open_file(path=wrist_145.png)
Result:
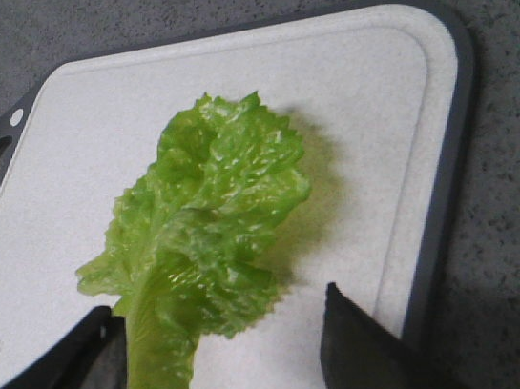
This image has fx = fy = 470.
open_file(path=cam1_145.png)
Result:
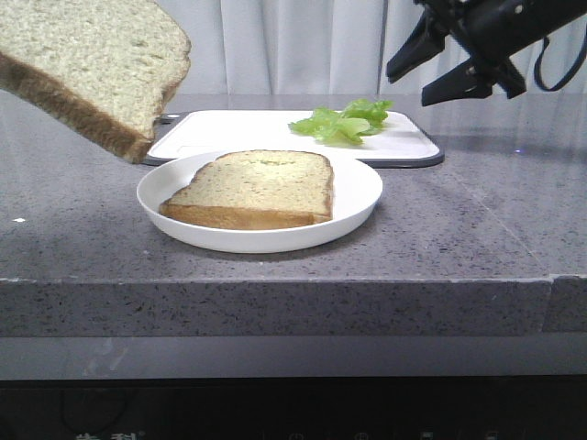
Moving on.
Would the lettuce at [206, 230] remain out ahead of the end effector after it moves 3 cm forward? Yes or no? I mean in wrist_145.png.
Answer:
yes
